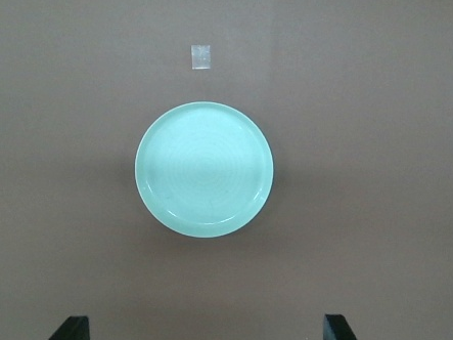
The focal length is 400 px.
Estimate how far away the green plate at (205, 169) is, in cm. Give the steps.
Real size ≈ 18.4 cm
Edge pixels: (142, 138), (265, 200)
Size in the image = √((265 − 142)² + (200 − 138)²) = 138 px
Distance = focal length × real size ÷ size in the image = 400 × 18.4 ÷ 138 = 53.3 cm
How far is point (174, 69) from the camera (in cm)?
51.7
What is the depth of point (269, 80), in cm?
52.4
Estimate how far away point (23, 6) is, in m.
0.494
